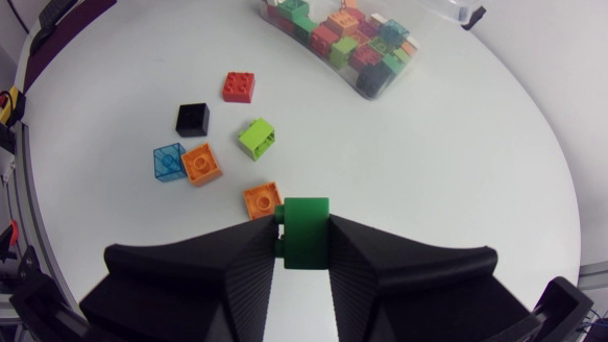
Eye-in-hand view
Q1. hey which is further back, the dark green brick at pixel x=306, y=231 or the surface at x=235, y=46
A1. The surface at x=235, y=46, by depth.

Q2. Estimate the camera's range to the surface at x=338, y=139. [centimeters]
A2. It's 26.0 cm away.

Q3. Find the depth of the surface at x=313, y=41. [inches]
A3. Roughly 10.8 in.

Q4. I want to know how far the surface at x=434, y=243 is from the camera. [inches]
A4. I'd say 9.2 in.

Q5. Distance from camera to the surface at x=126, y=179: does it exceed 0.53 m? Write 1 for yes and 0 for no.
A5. 0

